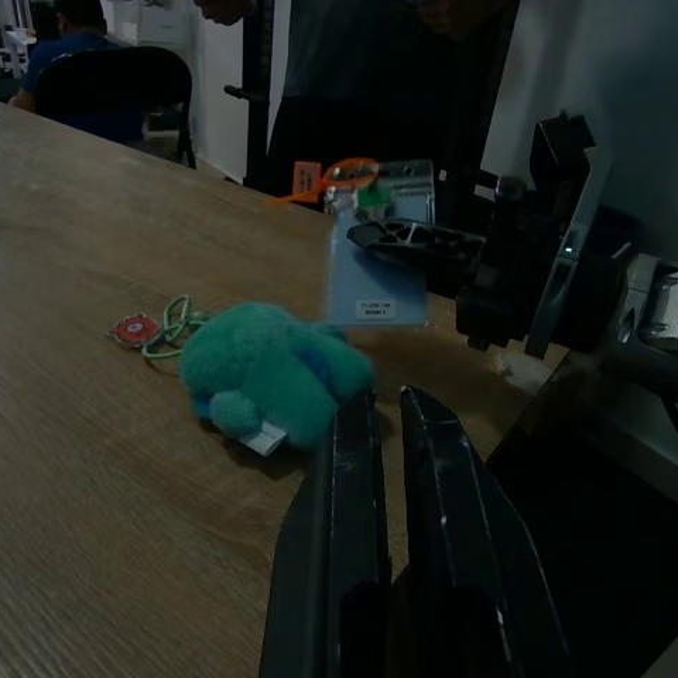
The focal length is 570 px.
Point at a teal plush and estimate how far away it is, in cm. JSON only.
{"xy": [257, 366], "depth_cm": 27.6}
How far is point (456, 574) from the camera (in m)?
0.065
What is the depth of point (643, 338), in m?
0.268
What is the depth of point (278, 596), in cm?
6.9
